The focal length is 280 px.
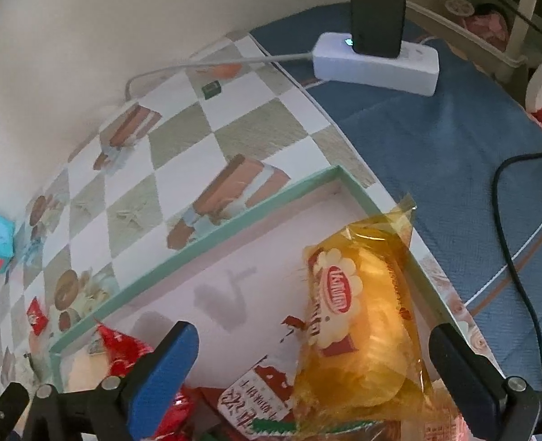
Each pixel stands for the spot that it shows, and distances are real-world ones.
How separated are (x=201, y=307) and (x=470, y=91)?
0.30 m

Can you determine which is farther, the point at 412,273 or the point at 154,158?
the point at 154,158

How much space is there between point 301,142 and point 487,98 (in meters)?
0.19

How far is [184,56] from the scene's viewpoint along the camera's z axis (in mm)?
314

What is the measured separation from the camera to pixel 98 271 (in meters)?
0.22

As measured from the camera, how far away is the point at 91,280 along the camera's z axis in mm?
218

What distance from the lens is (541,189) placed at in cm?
14.3

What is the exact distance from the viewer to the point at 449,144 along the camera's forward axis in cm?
17.9

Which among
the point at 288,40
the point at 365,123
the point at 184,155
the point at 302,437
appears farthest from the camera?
the point at 288,40

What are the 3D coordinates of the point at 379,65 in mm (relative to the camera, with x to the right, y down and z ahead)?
(87, -136, 200)

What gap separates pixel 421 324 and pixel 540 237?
0.12m

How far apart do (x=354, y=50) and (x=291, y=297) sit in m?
0.21

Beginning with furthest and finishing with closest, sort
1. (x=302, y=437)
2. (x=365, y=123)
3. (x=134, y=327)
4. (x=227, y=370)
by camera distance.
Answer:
(x=365, y=123) > (x=134, y=327) > (x=227, y=370) > (x=302, y=437)

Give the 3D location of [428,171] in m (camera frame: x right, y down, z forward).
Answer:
(0.111, -0.037, 0.174)

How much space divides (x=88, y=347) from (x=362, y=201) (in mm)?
214

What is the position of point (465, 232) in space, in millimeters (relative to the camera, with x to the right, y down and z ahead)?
(127, 6, 150)

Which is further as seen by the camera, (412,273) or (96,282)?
(96,282)

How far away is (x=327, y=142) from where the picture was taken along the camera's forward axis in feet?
0.67

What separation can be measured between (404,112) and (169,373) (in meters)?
0.24

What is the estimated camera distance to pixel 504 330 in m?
0.12

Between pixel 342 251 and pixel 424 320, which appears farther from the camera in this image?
pixel 424 320

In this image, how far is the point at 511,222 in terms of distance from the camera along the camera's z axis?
0.14 metres

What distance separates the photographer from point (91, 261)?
0.747 feet
